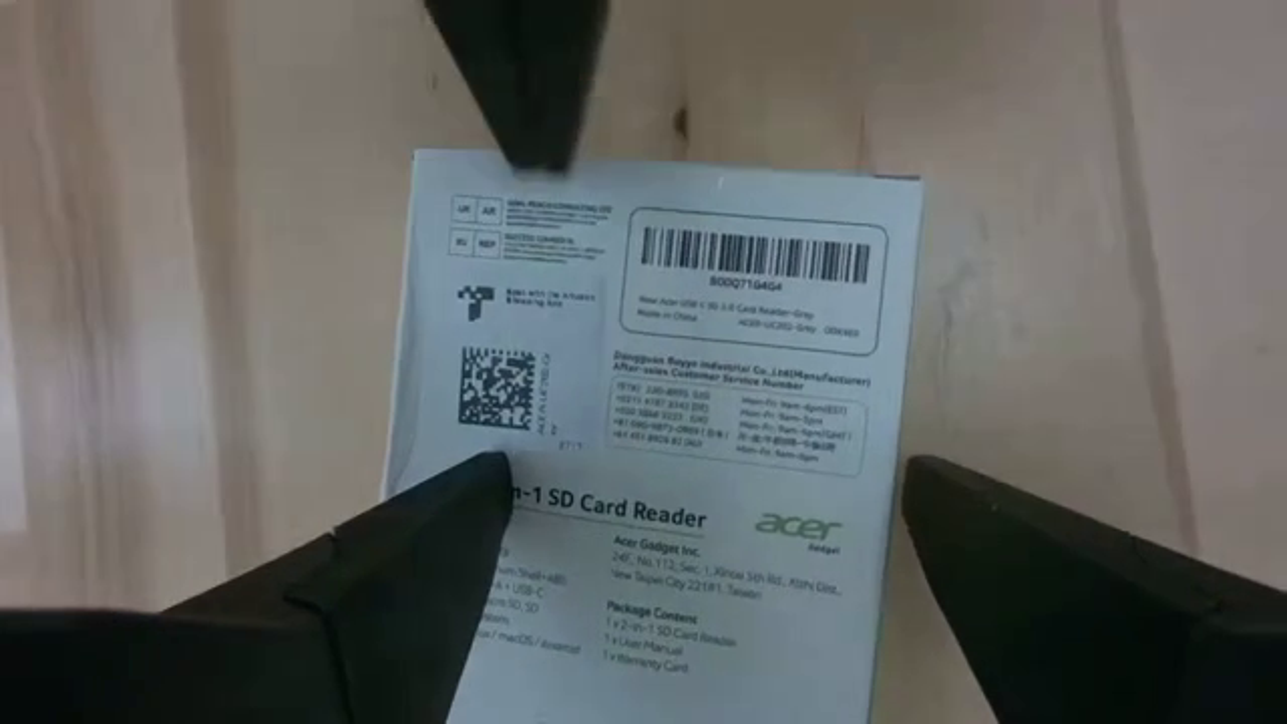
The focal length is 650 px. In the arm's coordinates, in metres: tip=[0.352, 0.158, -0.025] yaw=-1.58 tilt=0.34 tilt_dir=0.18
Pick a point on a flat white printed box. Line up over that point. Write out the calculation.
Flat white printed box: pixel (654, 425)
Spot straight below the gripper: (708, 474)
Error right in the image ≈ -0.009 m
Error up in the image ≈ 0.008 m
Image right, in the arm's axes = (cos(yaw), sin(yaw)) = (cos(-1.58), sin(-1.58)) = (-0.009, -1.000)
Image up, in the arm's axes = (-sin(yaw), cos(yaw)) = (1.000, -0.009)
Move = error right × image right + error up × image up = -0.009 × (-0.009, -1.000) + 0.008 × (1.000, -0.009) = (0.008, 0.009) m
Goal = tip + move = (0.352, 0.158) + (0.008, 0.009) = (0.360, 0.167) m
Distance to move = √(0.008² + 0.009²) = 0.012 m
Lined up to begin with (within 0.02 m)? 0.012 < 0.02, so yes
